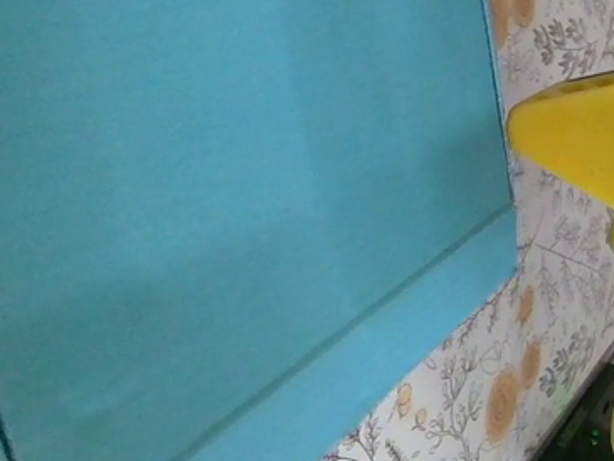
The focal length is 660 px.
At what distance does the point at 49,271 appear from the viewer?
0.097 meters

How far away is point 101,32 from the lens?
10.0cm

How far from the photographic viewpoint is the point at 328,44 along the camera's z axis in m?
0.146

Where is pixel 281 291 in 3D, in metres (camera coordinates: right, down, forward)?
(-0.005, 0.013, 0.138)

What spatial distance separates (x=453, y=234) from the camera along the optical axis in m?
0.207

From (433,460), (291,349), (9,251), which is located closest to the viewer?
(9,251)

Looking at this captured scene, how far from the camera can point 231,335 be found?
0.127 m

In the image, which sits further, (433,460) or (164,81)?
(433,460)

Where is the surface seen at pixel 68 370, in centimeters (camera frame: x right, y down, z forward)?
(-3.7, 2.1, 10.1)

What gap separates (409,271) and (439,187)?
0.099 feet

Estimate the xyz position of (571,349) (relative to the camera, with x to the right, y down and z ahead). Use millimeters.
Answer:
(172, 77, 446)

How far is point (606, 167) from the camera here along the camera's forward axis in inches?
9.78

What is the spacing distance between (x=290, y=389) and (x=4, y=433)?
6.2cm

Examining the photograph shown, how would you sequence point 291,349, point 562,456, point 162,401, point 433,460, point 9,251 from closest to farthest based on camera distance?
point 9,251 < point 162,401 < point 291,349 < point 433,460 < point 562,456

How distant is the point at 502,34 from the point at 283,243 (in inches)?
8.90

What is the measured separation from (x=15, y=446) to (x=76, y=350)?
0.016 m

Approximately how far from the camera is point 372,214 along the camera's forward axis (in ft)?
0.542

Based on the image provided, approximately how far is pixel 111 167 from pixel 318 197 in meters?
0.055

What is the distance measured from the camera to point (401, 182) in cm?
17.6

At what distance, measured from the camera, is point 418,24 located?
0.184 meters

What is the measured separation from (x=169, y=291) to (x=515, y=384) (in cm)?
30.2

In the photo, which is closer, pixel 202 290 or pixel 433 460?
pixel 202 290

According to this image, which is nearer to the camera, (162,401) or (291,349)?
(162,401)
